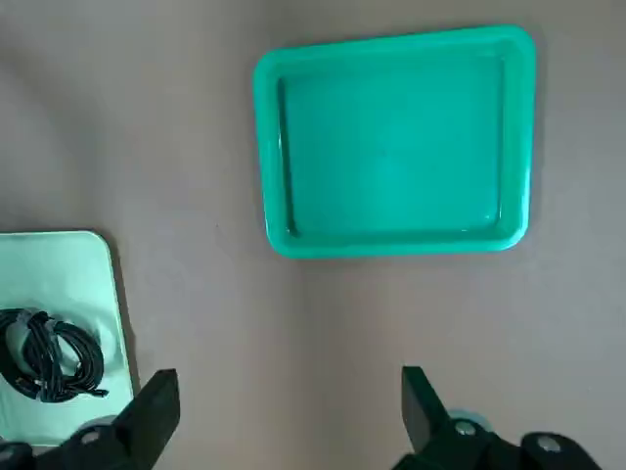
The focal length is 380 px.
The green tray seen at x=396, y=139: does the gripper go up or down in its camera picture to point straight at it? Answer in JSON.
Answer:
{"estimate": "up"}
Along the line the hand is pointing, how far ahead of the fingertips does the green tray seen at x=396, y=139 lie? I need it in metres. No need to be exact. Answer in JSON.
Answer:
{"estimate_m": 0.36}
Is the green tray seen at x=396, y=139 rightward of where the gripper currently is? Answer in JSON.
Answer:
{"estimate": true}
